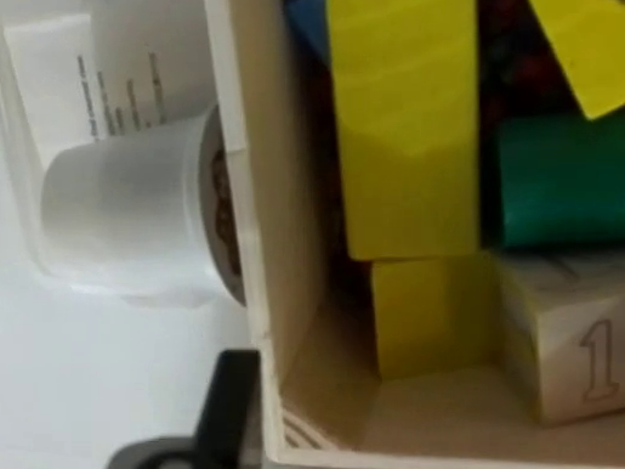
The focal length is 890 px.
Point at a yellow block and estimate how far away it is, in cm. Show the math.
Pixel: (402, 20)
Edge pixels: (338, 122), (477, 113)
Size in pixels = sqrt((477 - 338)^2 + (122 - 113)^2) = 139 px
Physical size ≈ 2.9 cm
Distance = focal length * physical size / size in pixels = 890 * 2.9 / 139 = 18.6 cm
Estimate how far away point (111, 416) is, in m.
0.288
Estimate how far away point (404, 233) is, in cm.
19.8
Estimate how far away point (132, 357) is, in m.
0.275
